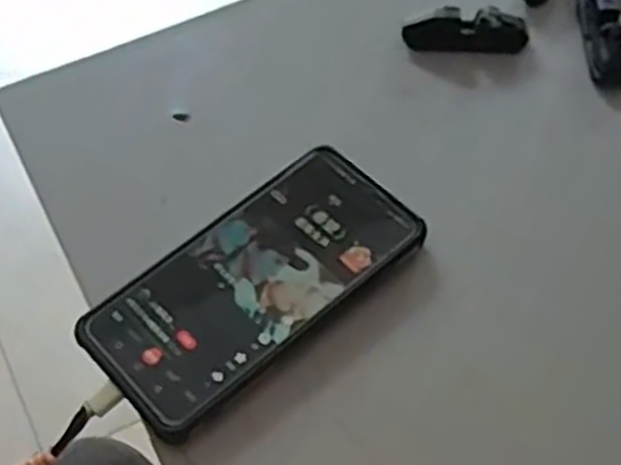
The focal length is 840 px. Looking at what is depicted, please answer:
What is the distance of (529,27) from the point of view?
0.533 m

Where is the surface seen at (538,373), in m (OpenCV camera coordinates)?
(0.108, 0.068, 0.405)

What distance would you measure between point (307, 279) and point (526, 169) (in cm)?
14.5

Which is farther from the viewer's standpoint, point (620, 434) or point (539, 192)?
point (539, 192)

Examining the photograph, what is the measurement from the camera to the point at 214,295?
0.408m

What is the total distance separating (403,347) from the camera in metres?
0.405

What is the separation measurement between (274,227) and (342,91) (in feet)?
0.366

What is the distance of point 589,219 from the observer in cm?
45.5

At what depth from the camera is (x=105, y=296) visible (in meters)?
0.411

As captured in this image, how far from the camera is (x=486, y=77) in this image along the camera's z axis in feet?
1.672

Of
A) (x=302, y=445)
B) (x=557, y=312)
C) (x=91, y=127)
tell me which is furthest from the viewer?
(x=91, y=127)

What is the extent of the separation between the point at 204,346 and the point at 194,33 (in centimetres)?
22.3

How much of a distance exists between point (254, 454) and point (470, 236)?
0.162m

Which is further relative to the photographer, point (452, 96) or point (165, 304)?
point (452, 96)

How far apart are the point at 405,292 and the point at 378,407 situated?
63mm

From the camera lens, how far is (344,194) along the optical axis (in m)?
0.441

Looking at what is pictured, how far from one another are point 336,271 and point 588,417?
13.5 centimetres

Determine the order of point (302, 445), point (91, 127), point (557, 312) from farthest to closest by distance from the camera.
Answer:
point (91, 127), point (557, 312), point (302, 445)

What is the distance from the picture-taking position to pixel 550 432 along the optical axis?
38.7 cm

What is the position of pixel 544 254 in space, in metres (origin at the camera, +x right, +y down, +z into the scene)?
(0.120, 0.012, 0.444)

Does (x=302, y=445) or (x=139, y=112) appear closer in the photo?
(x=302, y=445)

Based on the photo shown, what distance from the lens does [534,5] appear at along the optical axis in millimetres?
544

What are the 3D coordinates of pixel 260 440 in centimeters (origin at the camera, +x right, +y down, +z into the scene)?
(-2.3, 9.5, 37.5)
